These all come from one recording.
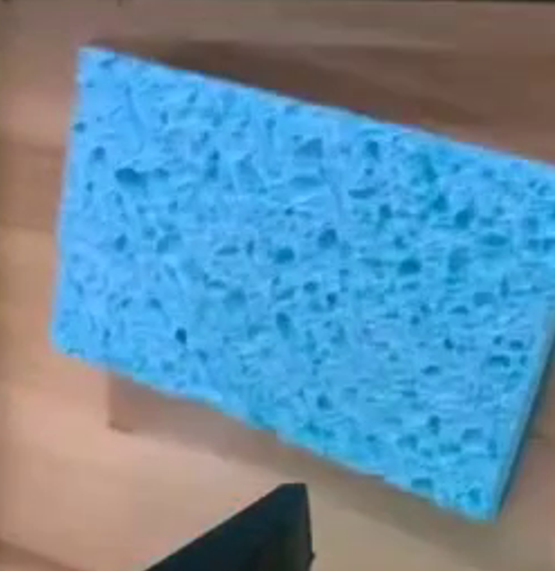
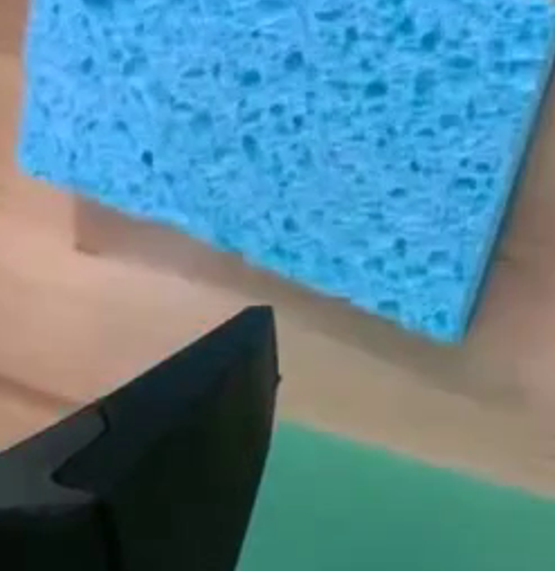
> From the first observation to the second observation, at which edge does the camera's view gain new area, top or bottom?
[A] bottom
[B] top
[A] bottom
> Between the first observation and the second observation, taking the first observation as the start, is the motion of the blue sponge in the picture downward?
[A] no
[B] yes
[A] no
